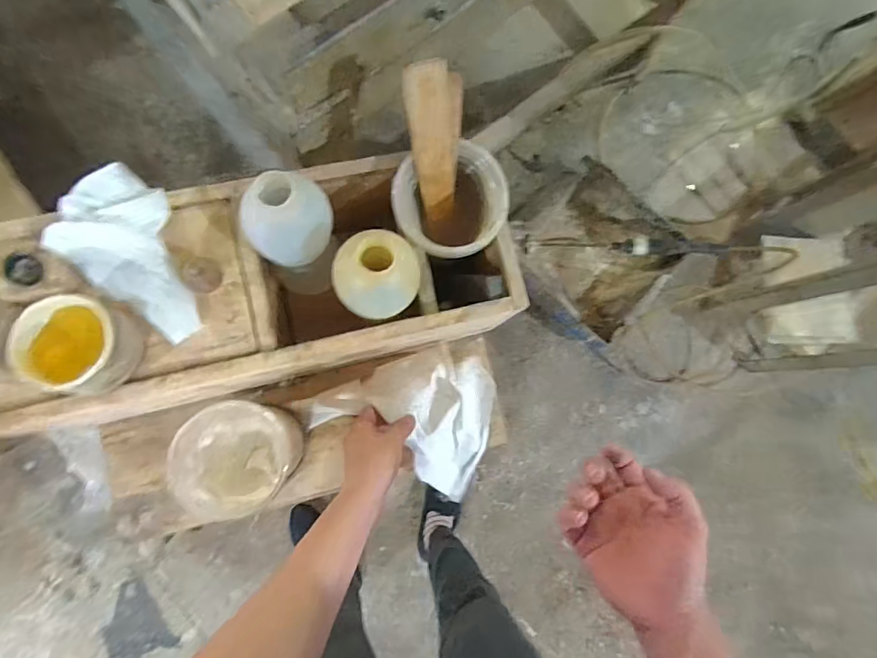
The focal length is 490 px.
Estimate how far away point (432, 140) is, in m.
0.47
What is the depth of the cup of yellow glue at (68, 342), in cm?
41.8
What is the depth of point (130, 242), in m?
0.43
